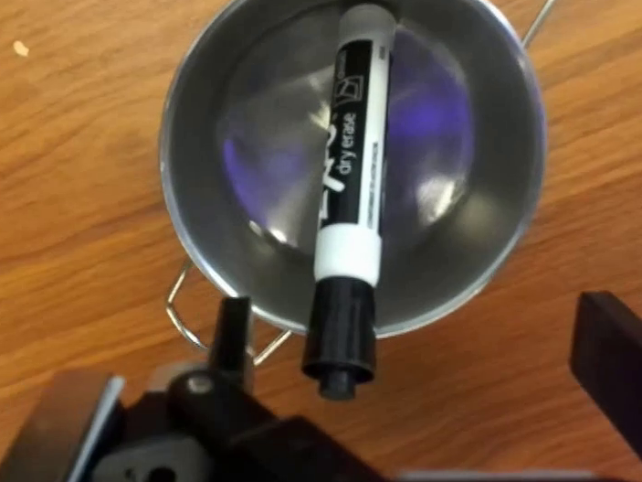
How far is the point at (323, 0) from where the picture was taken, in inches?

It's roughly 7.9 in from the lens.

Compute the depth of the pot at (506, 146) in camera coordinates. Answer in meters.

Roughly 0.200 m from the viewpoint.

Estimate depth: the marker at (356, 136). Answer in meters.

It's 0.201 m away.

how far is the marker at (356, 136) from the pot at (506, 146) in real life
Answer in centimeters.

They're about 4.4 cm apart.

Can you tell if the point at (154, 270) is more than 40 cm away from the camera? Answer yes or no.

no

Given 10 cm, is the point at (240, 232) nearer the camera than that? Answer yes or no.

no

